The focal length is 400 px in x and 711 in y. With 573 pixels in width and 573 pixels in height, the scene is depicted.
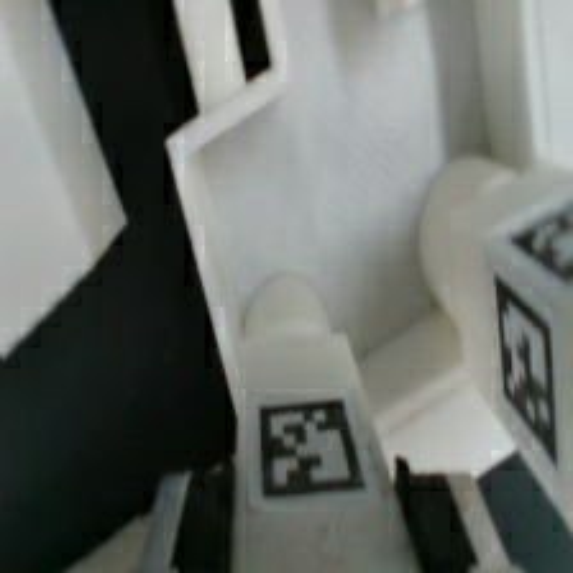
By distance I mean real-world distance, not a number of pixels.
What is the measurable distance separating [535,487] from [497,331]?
90mm

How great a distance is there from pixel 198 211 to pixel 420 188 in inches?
3.08

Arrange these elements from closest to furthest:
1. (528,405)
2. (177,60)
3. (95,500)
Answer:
(528,405), (177,60), (95,500)

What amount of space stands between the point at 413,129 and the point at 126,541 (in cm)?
13.1

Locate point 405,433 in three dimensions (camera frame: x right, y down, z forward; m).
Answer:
(0.037, 0.027, 0.129)

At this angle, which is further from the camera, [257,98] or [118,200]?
[118,200]

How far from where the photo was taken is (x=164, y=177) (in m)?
0.134

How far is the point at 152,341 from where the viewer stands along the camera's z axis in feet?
0.466

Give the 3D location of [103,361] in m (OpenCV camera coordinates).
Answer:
(-0.065, 0.016, 0.142)

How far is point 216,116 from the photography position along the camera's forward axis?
108mm

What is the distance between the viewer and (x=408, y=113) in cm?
13.8

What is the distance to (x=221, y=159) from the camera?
0.442 ft

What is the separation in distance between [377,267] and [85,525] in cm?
12.0

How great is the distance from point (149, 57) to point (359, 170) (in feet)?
0.235

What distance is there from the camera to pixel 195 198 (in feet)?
0.369

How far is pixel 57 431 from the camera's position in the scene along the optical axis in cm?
14.4

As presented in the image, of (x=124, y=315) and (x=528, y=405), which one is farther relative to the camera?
(x=124, y=315)

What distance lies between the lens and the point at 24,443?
144mm

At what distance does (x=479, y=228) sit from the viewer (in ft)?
0.353

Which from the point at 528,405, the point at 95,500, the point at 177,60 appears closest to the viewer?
the point at 528,405

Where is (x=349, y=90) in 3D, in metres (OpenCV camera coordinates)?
(0.020, -0.036, 0.135)

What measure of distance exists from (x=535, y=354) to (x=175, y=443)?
11.6cm

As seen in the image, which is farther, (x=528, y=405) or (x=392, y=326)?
(x=392, y=326)
